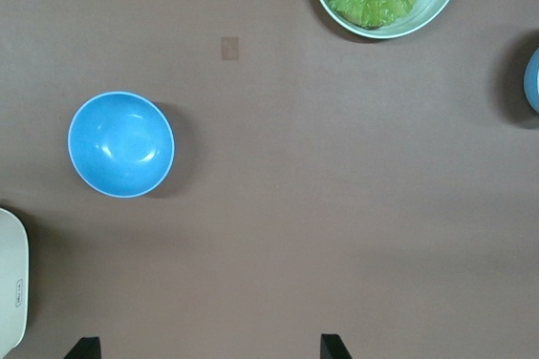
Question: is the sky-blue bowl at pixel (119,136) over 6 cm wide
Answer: Yes

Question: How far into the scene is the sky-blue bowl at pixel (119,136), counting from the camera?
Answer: The sky-blue bowl at pixel (119,136) has a depth from the camera of 20.1 in.

